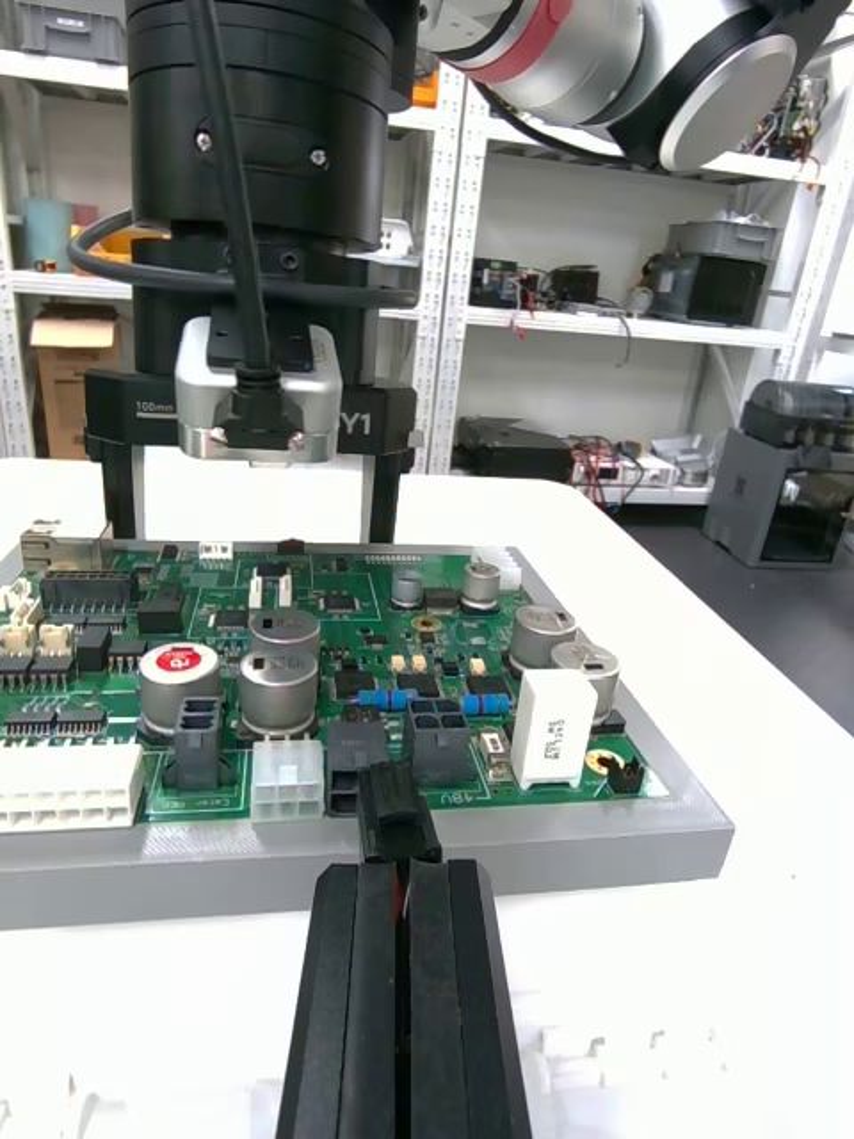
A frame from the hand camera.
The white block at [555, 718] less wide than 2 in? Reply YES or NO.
YES.
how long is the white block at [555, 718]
It's 1.0 in long.
